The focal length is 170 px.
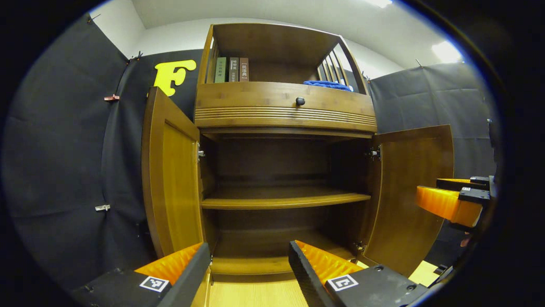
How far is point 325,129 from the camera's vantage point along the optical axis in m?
0.467

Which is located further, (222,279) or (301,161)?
(301,161)

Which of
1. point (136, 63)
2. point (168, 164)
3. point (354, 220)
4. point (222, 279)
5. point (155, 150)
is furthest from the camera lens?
point (136, 63)

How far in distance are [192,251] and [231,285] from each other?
0.536 metres

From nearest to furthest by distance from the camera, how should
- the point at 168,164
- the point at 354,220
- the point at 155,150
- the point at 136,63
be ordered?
the point at 155,150 < the point at 168,164 < the point at 354,220 < the point at 136,63

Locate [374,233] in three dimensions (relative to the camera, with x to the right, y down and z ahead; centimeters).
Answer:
(34.1, 27.4, 40.7)

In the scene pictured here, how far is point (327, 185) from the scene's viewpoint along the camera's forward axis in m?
0.731

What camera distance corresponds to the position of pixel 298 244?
0.130 metres

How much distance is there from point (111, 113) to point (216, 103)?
0.826 metres

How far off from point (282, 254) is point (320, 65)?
1.146 metres

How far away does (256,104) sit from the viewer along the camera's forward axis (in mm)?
438

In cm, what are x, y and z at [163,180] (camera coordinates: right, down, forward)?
(-12.6, 3.5, 16.2)

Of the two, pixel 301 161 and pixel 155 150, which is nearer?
pixel 155 150

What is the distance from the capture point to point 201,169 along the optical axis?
0.413m

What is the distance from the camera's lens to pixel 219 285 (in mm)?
393

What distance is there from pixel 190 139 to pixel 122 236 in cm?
97.8

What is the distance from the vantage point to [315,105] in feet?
1.514

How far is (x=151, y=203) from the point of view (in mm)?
125

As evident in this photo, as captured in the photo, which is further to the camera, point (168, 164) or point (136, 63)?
point (136, 63)

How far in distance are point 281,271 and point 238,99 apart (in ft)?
2.088

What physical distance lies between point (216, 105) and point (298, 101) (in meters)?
0.222

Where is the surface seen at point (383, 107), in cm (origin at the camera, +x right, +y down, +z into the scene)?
(100.1, -47.9, 120.2)

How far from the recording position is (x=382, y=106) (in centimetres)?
120.2
